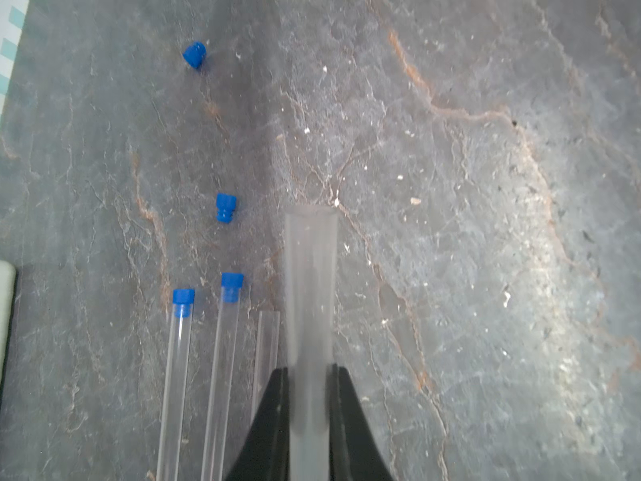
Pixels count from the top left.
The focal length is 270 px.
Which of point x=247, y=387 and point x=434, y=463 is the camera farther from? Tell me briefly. Point x=247, y=387 is the more distant one.
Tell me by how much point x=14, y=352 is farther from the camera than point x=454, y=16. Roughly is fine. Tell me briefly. Estimated 7cm.
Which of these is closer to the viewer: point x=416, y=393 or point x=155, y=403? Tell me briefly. Point x=416, y=393 sits closer.
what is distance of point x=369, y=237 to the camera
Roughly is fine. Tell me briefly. Looks like 19cm.
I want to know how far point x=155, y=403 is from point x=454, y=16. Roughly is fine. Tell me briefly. They're about 36cm apart.
